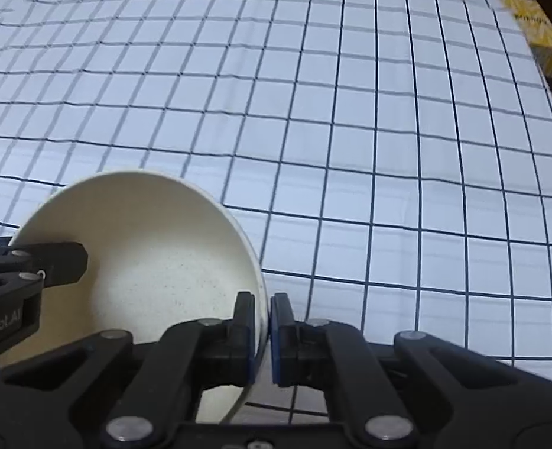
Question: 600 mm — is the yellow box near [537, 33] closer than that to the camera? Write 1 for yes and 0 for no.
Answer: 0

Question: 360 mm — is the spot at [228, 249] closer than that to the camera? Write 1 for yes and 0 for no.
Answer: 1

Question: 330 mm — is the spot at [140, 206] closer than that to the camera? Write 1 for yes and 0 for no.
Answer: 1

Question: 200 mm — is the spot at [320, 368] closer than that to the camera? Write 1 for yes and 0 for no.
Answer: 1

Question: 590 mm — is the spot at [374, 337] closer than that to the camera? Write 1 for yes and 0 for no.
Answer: 1

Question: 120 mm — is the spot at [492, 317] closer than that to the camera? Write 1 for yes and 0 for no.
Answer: 0

